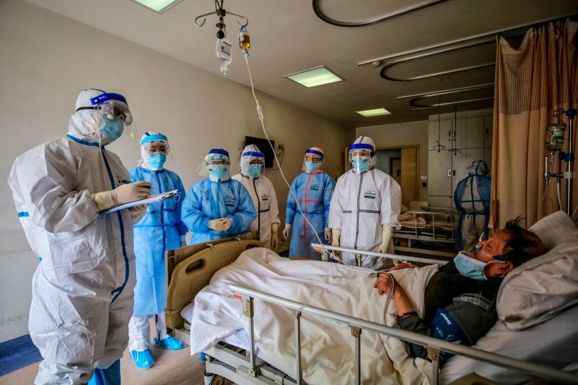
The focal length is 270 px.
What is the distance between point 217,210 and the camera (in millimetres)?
2541

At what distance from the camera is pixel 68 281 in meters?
1.30

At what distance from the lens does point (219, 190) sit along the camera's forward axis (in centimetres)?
260

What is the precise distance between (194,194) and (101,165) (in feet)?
3.32

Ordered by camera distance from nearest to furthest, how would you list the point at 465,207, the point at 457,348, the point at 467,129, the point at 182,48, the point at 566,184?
the point at 457,348 < the point at 566,184 < the point at 182,48 < the point at 465,207 < the point at 467,129

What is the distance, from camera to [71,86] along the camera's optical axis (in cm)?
265

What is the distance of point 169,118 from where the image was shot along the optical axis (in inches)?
137

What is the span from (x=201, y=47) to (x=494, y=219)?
3685 mm

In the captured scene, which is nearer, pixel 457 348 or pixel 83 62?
pixel 457 348

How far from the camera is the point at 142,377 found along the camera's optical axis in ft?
6.79

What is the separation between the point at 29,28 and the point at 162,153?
5.26 ft

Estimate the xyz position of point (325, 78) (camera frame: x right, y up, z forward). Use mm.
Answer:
(594, 1867, 4379)

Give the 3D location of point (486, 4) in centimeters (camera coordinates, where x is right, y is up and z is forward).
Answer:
(184, 175, 249)

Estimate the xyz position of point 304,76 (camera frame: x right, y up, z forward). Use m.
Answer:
(0.24, 1.85, 4.26)

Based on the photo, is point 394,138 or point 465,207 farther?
point 394,138

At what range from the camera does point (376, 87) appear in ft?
15.6

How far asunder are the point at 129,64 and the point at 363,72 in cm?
318

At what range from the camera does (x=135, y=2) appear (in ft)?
7.85

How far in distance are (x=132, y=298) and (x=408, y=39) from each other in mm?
3708

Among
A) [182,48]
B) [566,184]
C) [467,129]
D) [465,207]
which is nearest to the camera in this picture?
[566,184]

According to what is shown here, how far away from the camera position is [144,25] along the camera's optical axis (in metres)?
2.77

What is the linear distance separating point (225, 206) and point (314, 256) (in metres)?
1.68

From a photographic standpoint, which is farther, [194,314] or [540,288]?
[194,314]
